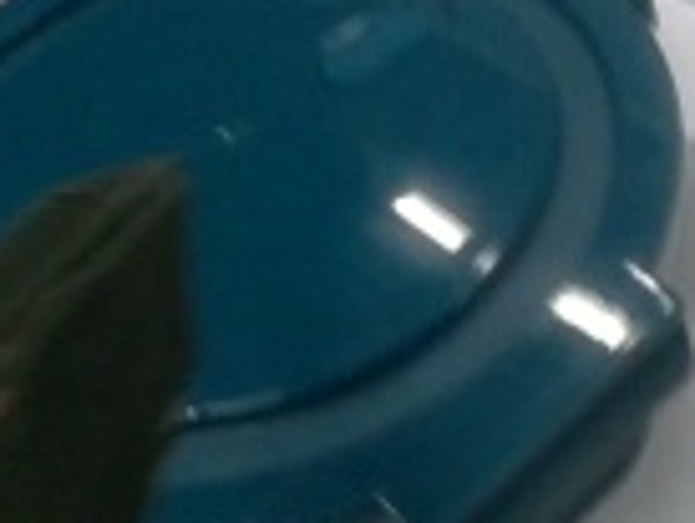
(1) Is the surface at column 433, row 474 less than 70 mm out from the lens? (yes/no)
Solution: no
(2) how about the surface at column 469, row 63, is it farther than 400 mm from the camera
(yes/no)
Solution: no
(3) distance camera the dark teal clip-on lid near column 281, row 200
Solution: I'd say 178 mm.
(4) Find the depth of the surface at column 459, row 286.
Solution: 160 mm or so.
(5) Which object has the greater depth, the surface at column 83, row 479 or the surface at column 332, row 302?
Solution: My answer is the surface at column 332, row 302.
(6) For this image, determine the depth of the surface at column 433, row 144.
Solution: Its depth is about 179 mm.
(7) Give the depth of the surface at column 286, row 99 relative to the camera.
Solution: Estimated at 194 mm.
